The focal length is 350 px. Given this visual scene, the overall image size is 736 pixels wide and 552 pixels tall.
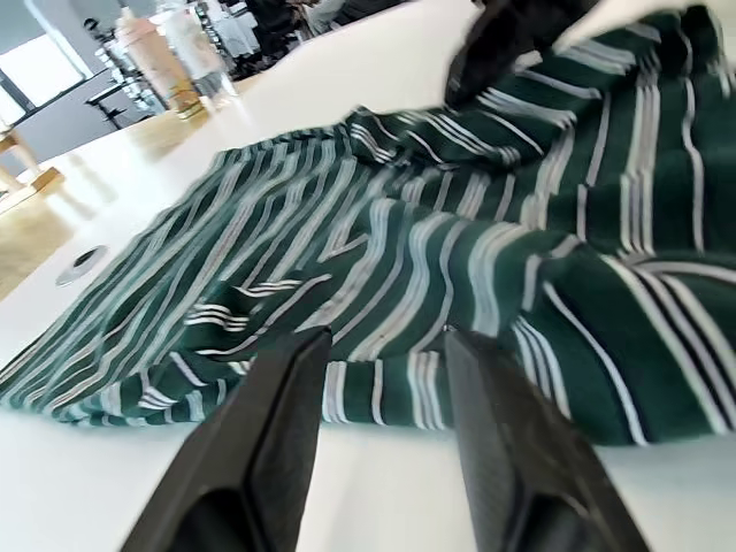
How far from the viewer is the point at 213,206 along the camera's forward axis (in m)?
0.336

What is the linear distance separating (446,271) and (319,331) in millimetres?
82

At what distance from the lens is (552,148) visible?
0.668 feet

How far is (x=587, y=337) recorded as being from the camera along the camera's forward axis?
10.3cm

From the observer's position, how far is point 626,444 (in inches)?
3.92

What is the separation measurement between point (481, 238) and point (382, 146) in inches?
6.42

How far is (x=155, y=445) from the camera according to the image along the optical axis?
17.7cm

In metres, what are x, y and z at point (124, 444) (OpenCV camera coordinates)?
(-0.133, 0.076, 0.184)

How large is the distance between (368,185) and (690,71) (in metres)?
0.199

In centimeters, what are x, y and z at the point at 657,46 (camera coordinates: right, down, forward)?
(16.0, -14.5, 19.5)

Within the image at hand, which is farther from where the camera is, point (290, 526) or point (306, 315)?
point (306, 315)

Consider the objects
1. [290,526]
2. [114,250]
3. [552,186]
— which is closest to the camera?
[290,526]

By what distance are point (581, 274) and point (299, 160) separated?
29.2cm

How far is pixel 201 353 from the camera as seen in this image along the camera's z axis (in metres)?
0.182

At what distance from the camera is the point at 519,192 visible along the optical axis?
192 millimetres

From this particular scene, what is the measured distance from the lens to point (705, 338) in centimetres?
8.8

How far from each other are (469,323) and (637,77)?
19.0cm

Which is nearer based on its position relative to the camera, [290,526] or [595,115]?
[290,526]

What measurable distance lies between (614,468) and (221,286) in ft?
0.699

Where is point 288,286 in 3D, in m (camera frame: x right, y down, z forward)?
(-0.054, -0.008, 0.210)

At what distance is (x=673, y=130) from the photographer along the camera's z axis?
0.555ft

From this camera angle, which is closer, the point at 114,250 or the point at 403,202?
the point at 403,202

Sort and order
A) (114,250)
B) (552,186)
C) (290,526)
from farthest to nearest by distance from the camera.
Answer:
(114,250) → (552,186) → (290,526)
